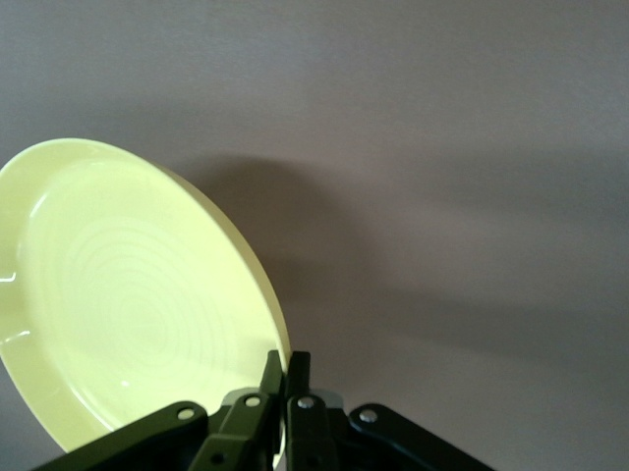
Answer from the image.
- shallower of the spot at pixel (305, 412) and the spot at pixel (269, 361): The spot at pixel (305, 412)
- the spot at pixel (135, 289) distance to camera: 7.1 inches
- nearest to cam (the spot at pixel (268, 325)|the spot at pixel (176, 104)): The spot at pixel (268, 325)
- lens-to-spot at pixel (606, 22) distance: 7.0 inches
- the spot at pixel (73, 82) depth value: 9.6 inches
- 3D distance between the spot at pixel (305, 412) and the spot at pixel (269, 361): 1.5 inches
